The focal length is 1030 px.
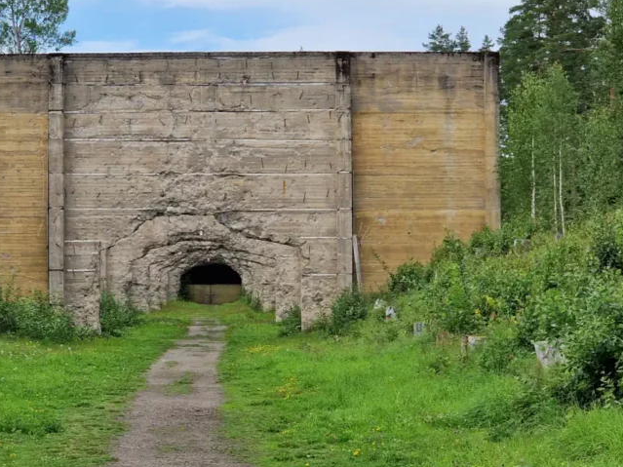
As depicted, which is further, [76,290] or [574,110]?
[574,110]

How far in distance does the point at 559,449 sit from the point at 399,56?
54.5ft

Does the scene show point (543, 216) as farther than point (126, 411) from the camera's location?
Yes

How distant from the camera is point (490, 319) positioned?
15.0 metres

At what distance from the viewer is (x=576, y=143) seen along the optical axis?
3478cm

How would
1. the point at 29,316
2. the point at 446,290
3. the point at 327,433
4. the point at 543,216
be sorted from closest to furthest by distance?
the point at 327,433
the point at 446,290
the point at 29,316
the point at 543,216

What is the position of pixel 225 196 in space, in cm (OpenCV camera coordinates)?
(-197, -85, 2367)

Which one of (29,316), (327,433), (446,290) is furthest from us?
(29,316)

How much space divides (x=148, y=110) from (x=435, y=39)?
118 ft

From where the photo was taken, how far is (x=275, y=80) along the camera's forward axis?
23.8 m

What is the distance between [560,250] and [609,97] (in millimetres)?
25613

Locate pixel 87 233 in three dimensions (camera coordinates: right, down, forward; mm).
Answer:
(-5148, -3, 23453)

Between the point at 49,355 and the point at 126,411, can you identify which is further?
the point at 49,355

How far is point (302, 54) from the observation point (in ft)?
78.1

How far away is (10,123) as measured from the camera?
23514 millimetres

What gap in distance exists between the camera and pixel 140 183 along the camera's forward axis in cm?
2345

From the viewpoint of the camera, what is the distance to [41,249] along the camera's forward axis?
23.4 meters

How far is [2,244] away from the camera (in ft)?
76.9

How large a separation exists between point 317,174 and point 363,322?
415 cm

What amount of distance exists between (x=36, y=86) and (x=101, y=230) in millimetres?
3650

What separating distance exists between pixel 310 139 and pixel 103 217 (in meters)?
5.08

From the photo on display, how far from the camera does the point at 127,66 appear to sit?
77.0ft

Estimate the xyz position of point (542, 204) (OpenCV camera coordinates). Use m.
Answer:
(7.63, -0.96, 34.82)
